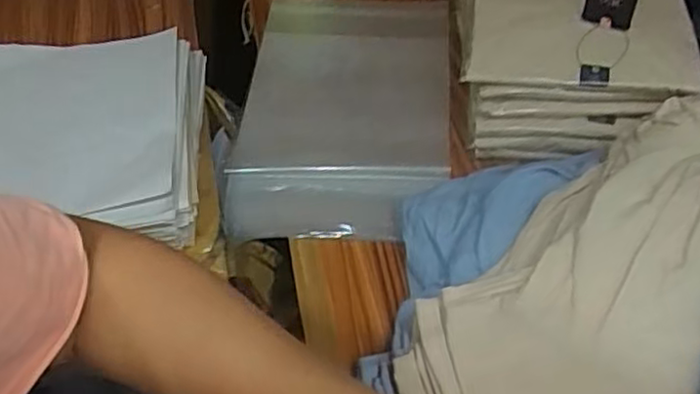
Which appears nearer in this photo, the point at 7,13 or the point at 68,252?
the point at 68,252

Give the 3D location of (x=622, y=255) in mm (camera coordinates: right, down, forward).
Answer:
(193, 41, 499)

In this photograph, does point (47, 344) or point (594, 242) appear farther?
point (594, 242)

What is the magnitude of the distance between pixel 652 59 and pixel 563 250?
0.809ft

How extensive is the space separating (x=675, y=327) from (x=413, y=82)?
0.43 meters

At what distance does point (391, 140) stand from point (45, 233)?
48.3 cm

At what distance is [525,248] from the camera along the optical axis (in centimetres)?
52.6

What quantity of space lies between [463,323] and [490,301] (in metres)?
0.03

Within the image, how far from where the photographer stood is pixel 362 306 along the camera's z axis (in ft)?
2.19

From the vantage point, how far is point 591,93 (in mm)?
653

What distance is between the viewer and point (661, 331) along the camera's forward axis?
0.48 m

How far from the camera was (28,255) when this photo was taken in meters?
0.29

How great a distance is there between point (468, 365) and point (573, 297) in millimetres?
87

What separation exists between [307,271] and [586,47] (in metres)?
0.34

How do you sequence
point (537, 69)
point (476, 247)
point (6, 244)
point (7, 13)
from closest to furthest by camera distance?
point (6, 244), point (476, 247), point (537, 69), point (7, 13)

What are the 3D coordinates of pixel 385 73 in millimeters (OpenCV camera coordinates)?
(42, -149, 831)

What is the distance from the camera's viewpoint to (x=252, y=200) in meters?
0.71

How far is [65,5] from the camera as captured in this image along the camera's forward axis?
102.7 centimetres

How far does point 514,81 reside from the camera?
2.151 feet

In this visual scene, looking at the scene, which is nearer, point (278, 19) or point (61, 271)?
point (61, 271)

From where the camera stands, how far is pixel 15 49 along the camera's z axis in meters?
0.75

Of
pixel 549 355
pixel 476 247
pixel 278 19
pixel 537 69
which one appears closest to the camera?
pixel 549 355

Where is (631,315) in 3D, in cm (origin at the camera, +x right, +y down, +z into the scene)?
(19.3, 8.2, 48.3)
